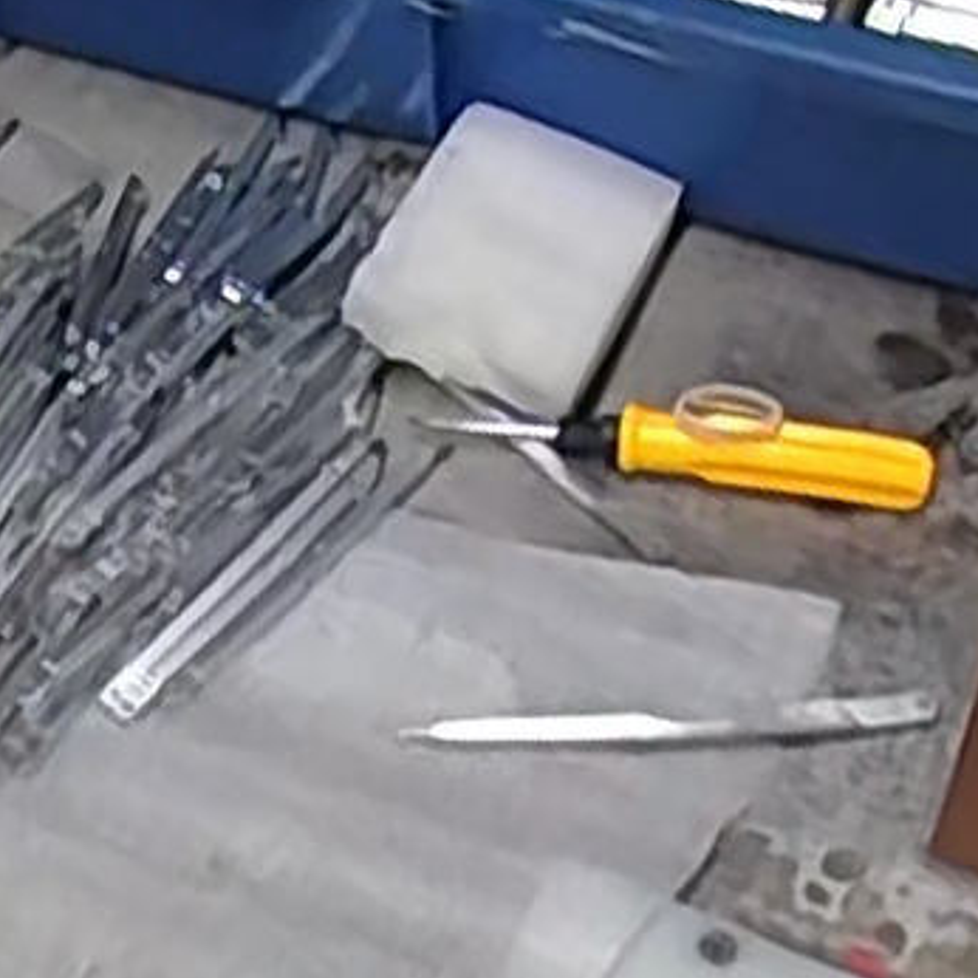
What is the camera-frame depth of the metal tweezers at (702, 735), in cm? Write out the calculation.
Edges: (407, 742), (937, 712)
Actual size across the view ≈ 11.1 cm
Apparent size = √((937 - 407)² + (742 - 712)²) = 531 px
Focal length ≈ 2070 px
Depth = focal length × actual size / apparent size = 2070 × 11.1 / 531 = 43.3 cm
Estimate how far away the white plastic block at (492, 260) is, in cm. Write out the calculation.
Edges: (572, 137), (446, 388)
Actual size across the view ≈ 7.1 cm
Apparent size = √((572 - 446)² + (388 - 137)²) = 281 px
Depth = focal length × actual size / apparent size = 2070 × 7.1 / 281 = 52.3 cm
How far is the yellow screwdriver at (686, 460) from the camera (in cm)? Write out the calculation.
Edges: (428, 424), (933, 493)
Actual size across the view ≈ 11.9 cm
Apparent size = √((933 - 428)² + (493 - 424)²) = 510 px
Depth = focal length × actual size / apparent size = 2070 × 11.9 / 510 = 48.3 cm
